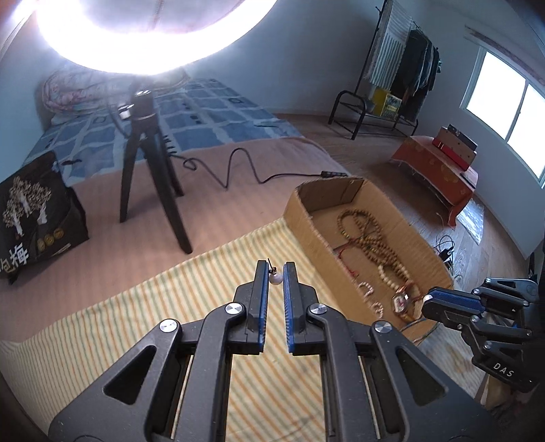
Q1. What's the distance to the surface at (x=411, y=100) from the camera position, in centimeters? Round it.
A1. Close to 171 cm.

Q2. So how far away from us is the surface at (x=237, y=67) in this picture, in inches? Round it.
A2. About 49 in from the camera.

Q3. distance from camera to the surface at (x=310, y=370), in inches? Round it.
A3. 7 in or so.

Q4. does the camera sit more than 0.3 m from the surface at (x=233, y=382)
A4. no

